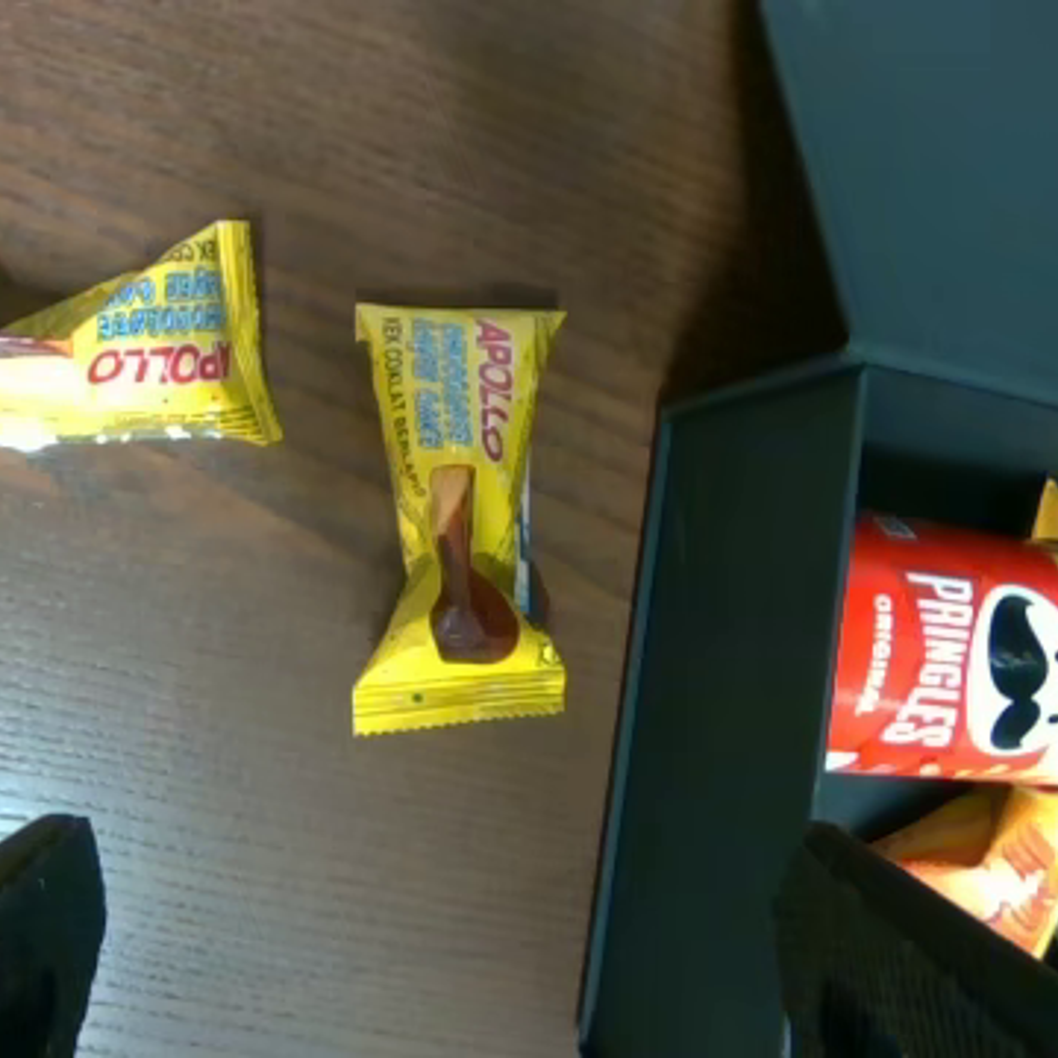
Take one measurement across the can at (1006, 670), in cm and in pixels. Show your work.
Actual size ≈ 5.6 cm
Opposite edges: (994, 780), (1020, 543)
Apparent size = √((1020 − 994)² + (780 − 543)²) = 238 px
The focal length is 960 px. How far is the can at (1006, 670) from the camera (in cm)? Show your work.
Distance from the camera = focal length × actual size ÷ apparent size = 960 × 5.6 ÷ 238 = 22.6 cm
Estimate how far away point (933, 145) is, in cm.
23.7
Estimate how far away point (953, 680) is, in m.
0.209
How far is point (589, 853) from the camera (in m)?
0.266
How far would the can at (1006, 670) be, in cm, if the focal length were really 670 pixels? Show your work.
Distance from the camera = focal length × actual size ÷ apparent size = 670 × 5.6 ÷ 238 = 15.8 cm
